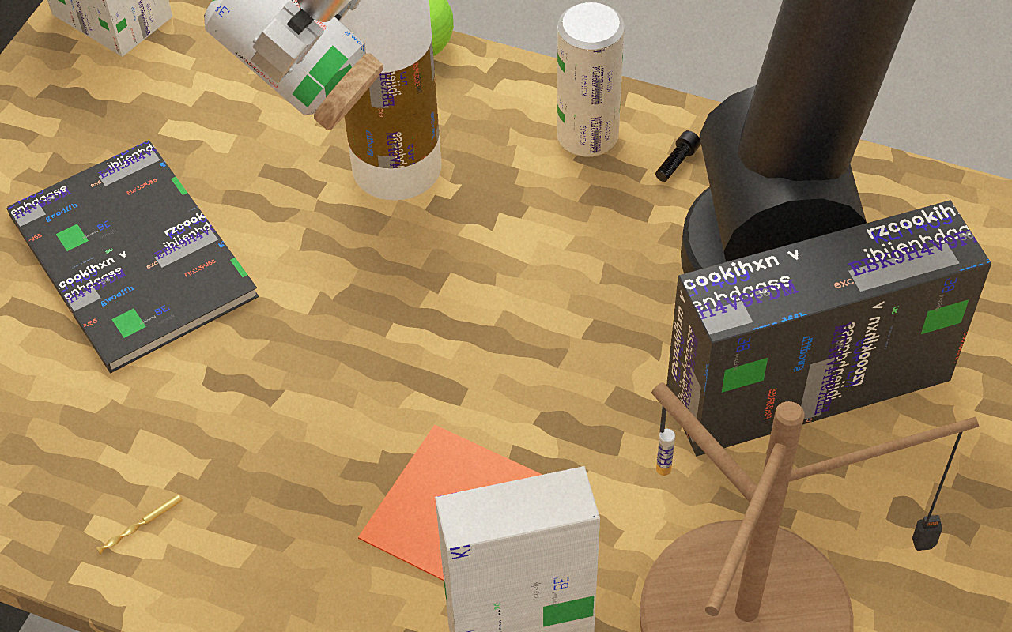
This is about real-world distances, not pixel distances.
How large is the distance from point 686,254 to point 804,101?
204mm

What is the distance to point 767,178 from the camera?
3.955 feet

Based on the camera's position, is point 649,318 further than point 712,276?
Yes

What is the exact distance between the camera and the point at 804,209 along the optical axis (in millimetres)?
1196

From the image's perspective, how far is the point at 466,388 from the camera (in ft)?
4.171

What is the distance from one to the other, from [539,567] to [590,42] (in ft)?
1.515

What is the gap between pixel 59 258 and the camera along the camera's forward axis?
52.70 inches

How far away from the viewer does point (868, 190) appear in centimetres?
138.1

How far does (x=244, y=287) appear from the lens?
1318 mm

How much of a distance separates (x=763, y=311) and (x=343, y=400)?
33.7 centimetres

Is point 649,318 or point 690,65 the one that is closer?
point 649,318

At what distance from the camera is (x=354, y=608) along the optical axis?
3.816 feet

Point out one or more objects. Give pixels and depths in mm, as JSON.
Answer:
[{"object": "bolt", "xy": [678, 154], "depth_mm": 1389}]

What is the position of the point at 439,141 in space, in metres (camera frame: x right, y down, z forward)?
(-0.055, -0.145, 1.378)

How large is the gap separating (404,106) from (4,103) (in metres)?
0.397

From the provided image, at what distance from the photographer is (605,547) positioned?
1188 millimetres

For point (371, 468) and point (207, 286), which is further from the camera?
point (207, 286)

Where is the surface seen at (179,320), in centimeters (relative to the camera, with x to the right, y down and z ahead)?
(-25.6, 0.3, 130.0)
